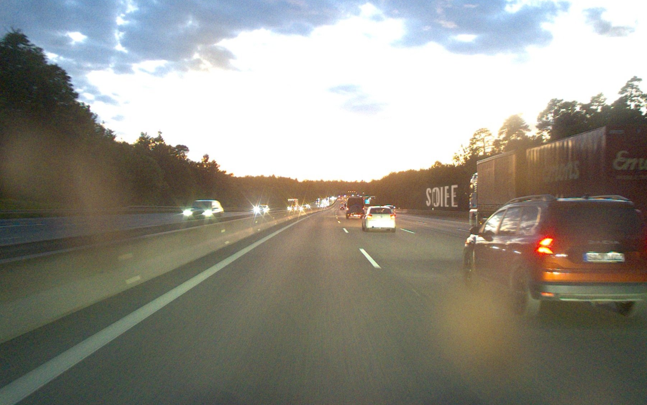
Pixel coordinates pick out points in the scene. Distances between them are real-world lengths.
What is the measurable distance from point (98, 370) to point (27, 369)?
684 millimetres

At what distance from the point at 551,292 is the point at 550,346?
1010 millimetres

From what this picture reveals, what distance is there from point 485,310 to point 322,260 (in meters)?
8.08

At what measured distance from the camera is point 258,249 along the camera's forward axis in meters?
20.4

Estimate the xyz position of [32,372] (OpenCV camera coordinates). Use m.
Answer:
(-2.69, 1.49, 5.42)

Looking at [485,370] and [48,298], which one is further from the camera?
[48,298]

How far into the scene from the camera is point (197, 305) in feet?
29.6

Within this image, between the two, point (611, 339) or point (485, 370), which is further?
point (611, 339)

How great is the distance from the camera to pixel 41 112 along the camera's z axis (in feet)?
225

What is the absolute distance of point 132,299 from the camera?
9.45 meters

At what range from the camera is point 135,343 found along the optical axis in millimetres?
6498

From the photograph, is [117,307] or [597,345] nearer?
[597,345]

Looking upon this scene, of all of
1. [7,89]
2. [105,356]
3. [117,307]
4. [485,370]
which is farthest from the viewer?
[7,89]

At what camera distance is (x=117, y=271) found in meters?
10.1

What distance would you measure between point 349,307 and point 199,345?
3.08m

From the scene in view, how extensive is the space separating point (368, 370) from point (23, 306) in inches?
167

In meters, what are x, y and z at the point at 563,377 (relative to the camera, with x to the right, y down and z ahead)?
(2.26, 1.57, 5.45)

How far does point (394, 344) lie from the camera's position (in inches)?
256

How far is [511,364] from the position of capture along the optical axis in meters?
5.78

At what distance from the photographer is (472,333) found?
719cm

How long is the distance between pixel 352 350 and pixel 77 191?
81614mm

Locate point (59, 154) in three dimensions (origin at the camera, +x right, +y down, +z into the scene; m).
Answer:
(-32.78, -5.65, 72.54)

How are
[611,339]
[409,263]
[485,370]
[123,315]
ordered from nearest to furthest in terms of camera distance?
[485,370], [611,339], [123,315], [409,263]
